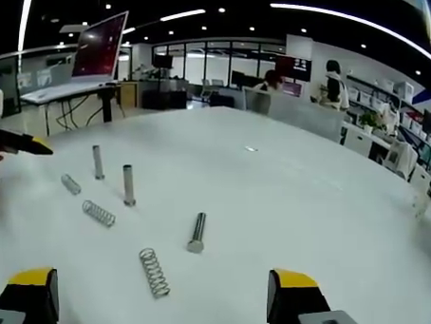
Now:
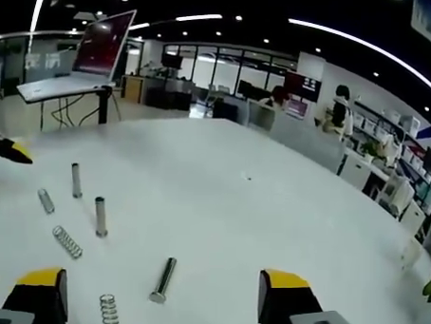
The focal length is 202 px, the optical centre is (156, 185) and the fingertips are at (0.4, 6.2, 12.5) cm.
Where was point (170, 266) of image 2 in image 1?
[201, 219]
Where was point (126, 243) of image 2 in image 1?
[155, 208]
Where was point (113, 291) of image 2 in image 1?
[151, 246]
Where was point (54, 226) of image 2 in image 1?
[83, 202]
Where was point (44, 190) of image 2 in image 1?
[67, 176]
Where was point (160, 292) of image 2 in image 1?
[198, 239]
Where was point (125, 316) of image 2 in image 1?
[168, 268]
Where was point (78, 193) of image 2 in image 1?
[100, 175]
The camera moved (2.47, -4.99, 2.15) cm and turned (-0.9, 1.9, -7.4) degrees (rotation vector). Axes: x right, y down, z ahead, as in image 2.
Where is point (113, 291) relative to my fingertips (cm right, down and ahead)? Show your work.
In image 1: (151, 246)
Lens distortion: too large to triangulate
Estimated depth ≈ 19.0 cm
Right of the camera ≈ -4.6 cm
Down from the camera ≈ 11.3 cm
From the fingertips = (right, down, depth) - fingertips = (-4.6, 11.3, 19.0) - (0.4, 6.2, 12.5) = (-5.0, 5.1, 6.5) cm
Would closing now pinch that exact spot? no
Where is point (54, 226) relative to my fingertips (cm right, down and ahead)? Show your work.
In image 1: (83, 202)
Lens distortion: too large to triangulate
Estimated depth ≈ 25.3 cm
Right of the camera ≈ -14.3 cm
Down from the camera ≈ 5.8 cm
From the fingertips = (right, down, depth) - fingertips = (-14.3, 5.8, 25.3) - (0.4, 6.2, 12.5) = (-14.7, -0.4, 12.8) cm
Would closing now pinch that exact spot? no
